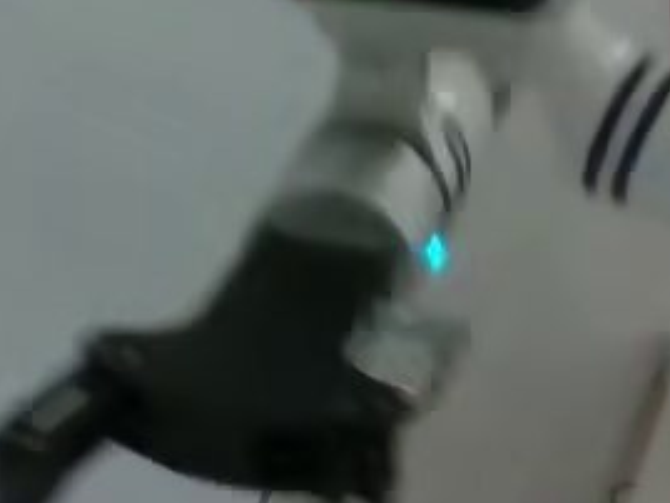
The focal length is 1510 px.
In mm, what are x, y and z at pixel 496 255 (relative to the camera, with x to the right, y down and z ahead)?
(195, 4, 1876)

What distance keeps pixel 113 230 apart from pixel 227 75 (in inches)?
4.36

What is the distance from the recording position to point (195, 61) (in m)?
0.87

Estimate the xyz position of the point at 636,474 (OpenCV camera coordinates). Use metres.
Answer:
(0.376, 0.281, 1.981)

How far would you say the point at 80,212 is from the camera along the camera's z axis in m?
0.87

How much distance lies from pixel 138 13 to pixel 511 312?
110.0 centimetres

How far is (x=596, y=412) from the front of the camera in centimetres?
197.9

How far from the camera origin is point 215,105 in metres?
0.87

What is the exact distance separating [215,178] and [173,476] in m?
0.17

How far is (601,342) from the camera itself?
1.97m

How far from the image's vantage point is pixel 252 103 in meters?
0.87

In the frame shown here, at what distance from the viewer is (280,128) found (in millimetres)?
866

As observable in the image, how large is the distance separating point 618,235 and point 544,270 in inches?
4.83

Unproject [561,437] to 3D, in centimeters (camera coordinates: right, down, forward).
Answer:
(28.1, 23.2, 195.1)

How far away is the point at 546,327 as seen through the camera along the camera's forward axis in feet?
6.30

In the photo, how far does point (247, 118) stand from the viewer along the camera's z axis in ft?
2.84

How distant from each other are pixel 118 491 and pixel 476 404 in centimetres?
106.5
